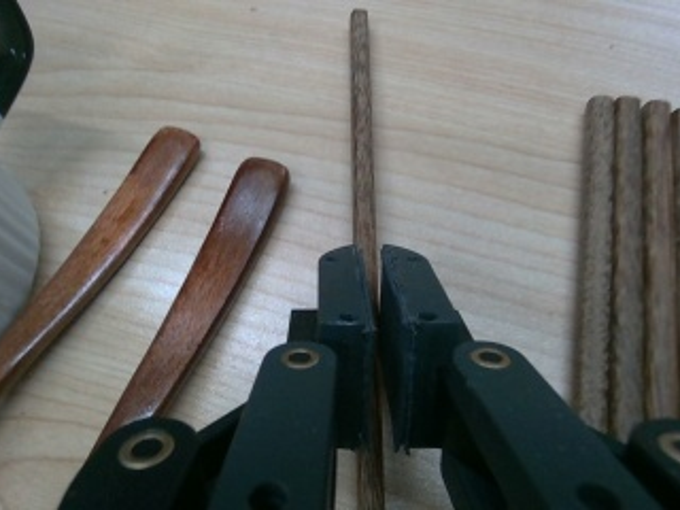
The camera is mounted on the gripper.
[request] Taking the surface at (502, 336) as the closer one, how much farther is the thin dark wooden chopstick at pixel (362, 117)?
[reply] Along the optical axis, the thin dark wooden chopstick at pixel (362, 117) is offset behind the surface at (502, 336) by 2.9 centimetres.
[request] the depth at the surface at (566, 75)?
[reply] From the viewpoint of this photo, the surface at (566, 75) is 15.2 centimetres away.
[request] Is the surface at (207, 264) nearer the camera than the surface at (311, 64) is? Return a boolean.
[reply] True
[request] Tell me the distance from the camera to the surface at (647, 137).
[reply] Seen from the camera, the surface at (647, 137) lies at a depth of 13.2 centimetres.
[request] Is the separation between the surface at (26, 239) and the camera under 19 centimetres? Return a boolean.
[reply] True
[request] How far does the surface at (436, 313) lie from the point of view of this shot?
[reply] Looking through the camera, the surface at (436, 313) is about 7.6 centimetres away.
